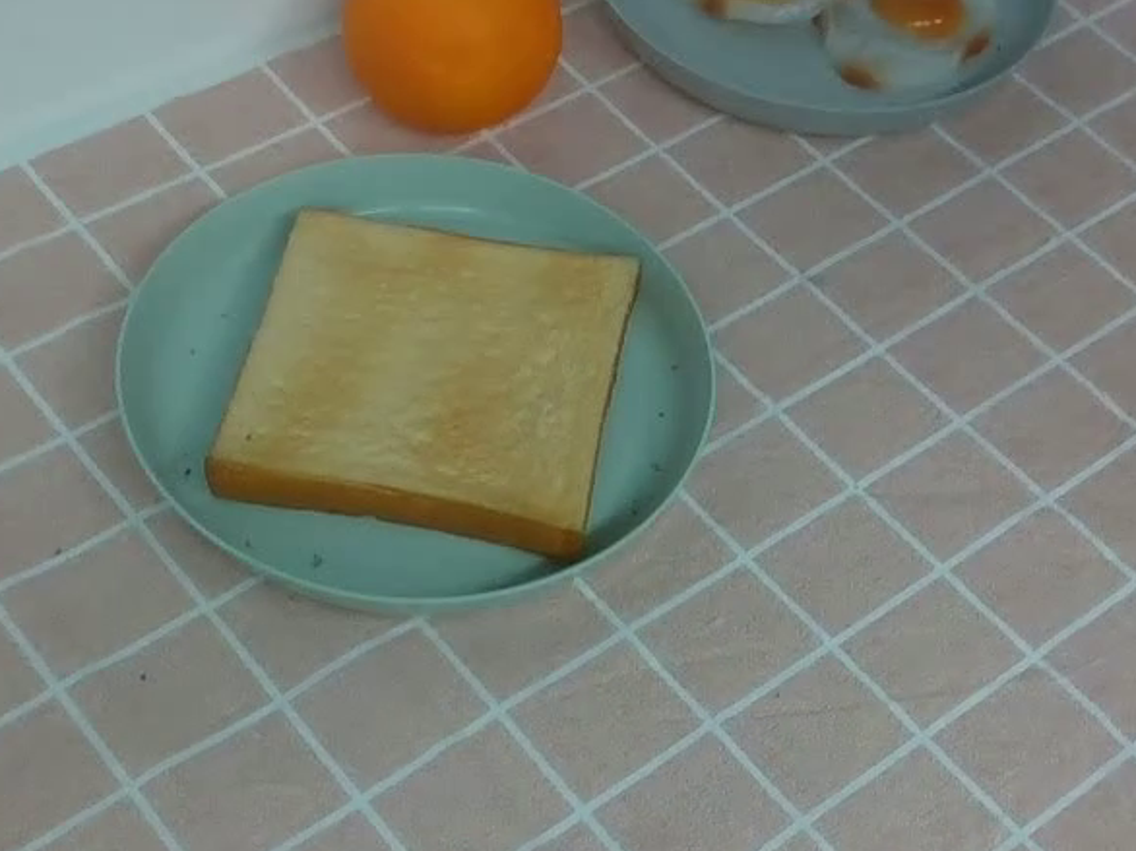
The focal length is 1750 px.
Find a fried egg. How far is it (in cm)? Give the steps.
Pixel: (912, 18)
Opposite edges: (826, 14), (991, 14)
Size in pixels = 991 - 826 = 165 px
Actual size ≈ 6.5 cm
Distance from the camera = focal length * actual size / size in pixels = 1750 * 6.5 / 165 = 68.9 cm
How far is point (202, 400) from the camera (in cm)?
57.9
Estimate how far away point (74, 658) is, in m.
0.520
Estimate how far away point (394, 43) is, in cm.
62.4
